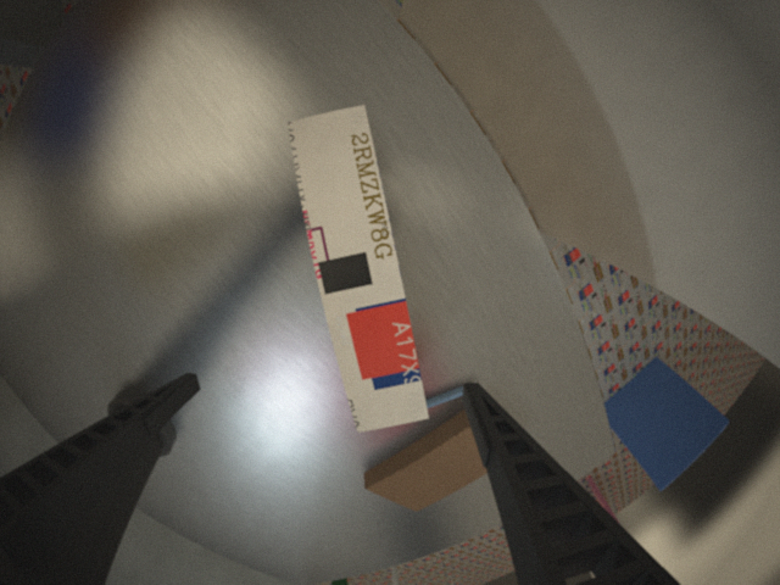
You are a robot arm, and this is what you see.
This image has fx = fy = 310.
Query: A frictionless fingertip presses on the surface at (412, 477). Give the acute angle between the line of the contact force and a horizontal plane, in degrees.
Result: 90
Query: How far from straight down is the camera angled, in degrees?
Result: 23
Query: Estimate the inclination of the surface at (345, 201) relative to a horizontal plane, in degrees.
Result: 15
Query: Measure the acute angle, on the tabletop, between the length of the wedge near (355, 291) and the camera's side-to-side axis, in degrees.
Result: 79
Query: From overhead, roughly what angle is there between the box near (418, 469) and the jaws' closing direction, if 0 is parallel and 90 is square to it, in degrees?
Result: 40
